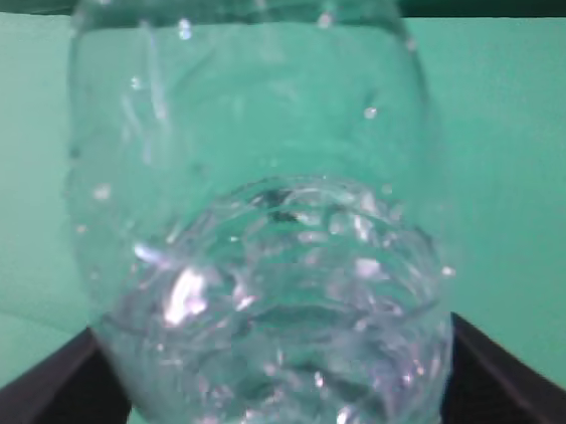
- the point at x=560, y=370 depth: 17.1 cm
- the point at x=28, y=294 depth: 23.6 cm
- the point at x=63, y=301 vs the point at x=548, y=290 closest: the point at x=548, y=290
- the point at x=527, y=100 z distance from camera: 29.3 cm
